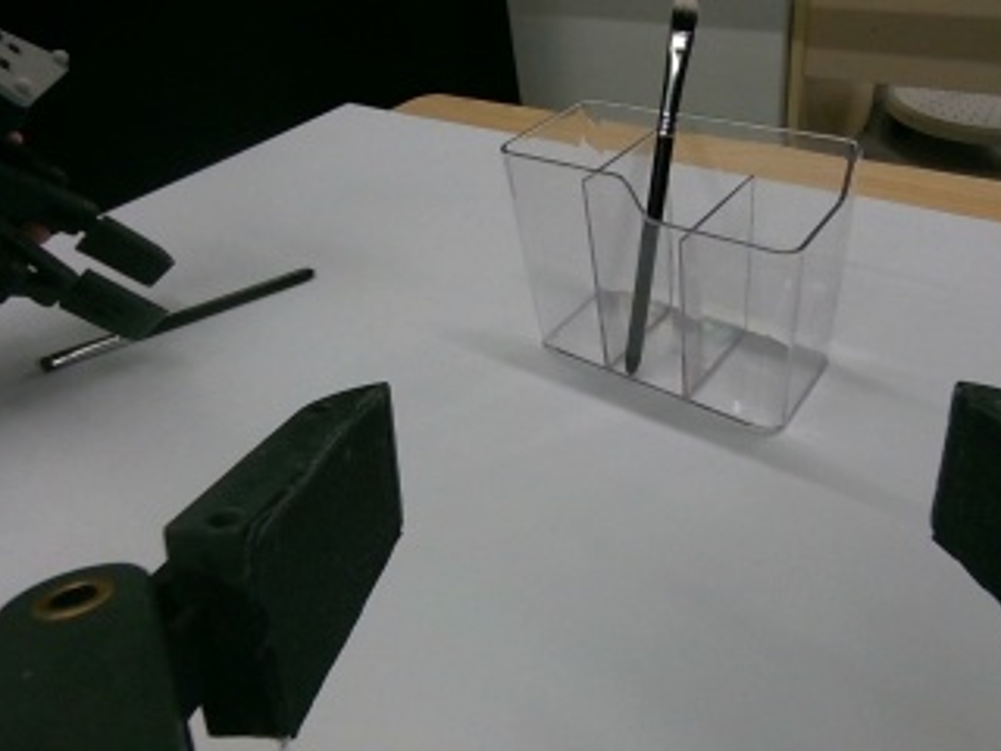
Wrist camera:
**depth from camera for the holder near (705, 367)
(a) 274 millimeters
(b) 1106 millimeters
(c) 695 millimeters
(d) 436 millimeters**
a

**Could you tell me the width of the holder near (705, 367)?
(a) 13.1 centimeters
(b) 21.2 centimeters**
a

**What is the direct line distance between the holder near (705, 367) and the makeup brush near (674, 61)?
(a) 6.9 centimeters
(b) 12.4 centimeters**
b

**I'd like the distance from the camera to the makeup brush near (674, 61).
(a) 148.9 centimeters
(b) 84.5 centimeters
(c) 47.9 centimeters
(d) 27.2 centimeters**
d

